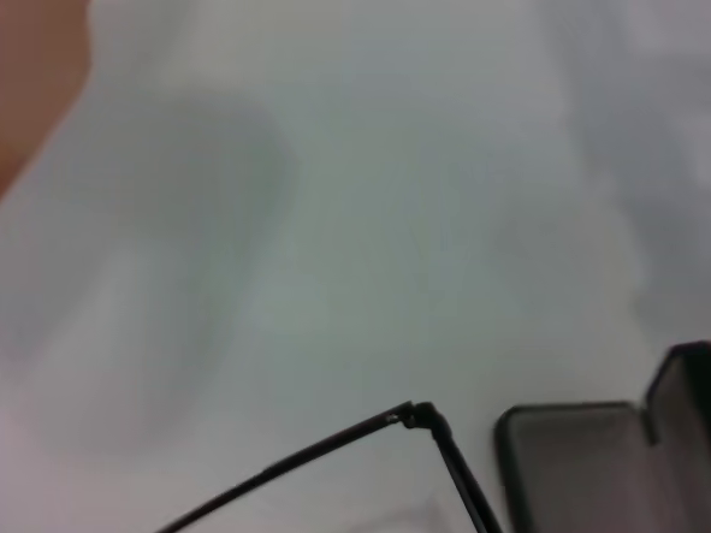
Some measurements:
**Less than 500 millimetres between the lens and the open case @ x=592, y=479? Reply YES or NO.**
YES

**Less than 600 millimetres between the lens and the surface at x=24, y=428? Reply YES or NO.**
YES

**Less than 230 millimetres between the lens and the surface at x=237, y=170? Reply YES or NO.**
NO

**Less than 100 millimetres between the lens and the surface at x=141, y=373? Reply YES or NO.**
NO

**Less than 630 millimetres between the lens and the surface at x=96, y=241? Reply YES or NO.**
YES

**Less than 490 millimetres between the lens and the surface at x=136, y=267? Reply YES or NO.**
YES

